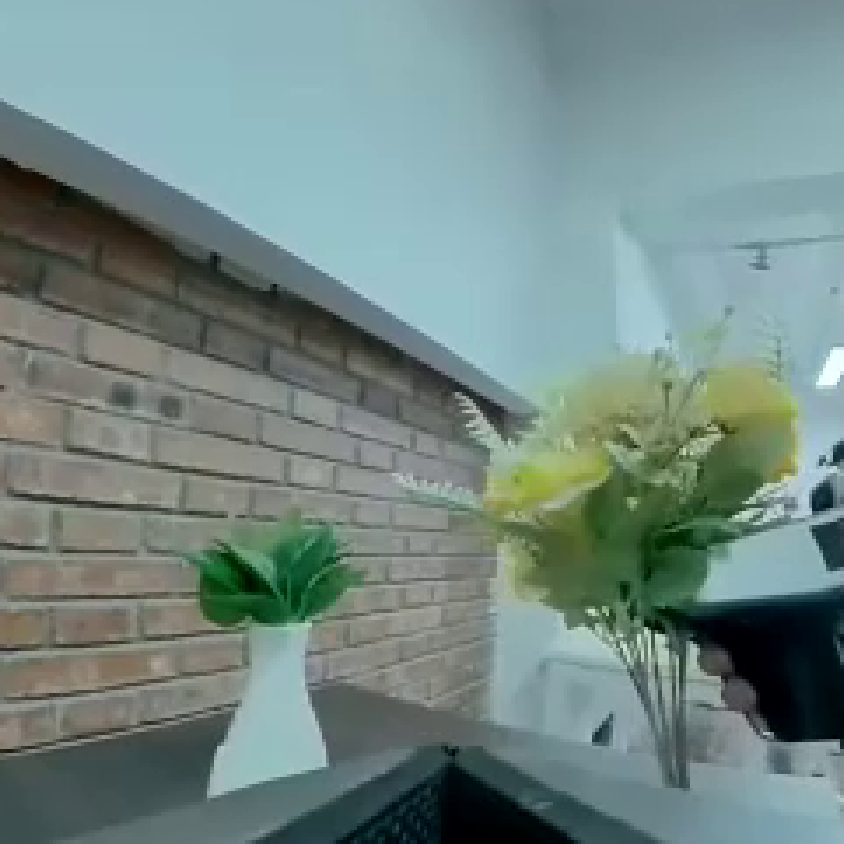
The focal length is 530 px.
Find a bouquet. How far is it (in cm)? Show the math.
Position in the image: (653, 460)
Edge pixels: (551, 609), (792, 395)
Apparent size = sqrt((792 - 551)**2 + (609 - 395)**2) = 322 px
Physical size ~ 12.5 cm
Distance from the camera = focal length * physical size / apparent size = 530 * 12.5 / 322 = 20.6 cm
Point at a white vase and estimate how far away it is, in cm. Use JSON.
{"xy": [271, 740], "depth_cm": 43.6}
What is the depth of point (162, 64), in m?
0.482
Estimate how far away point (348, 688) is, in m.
0.918
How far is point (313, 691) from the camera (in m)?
0.875
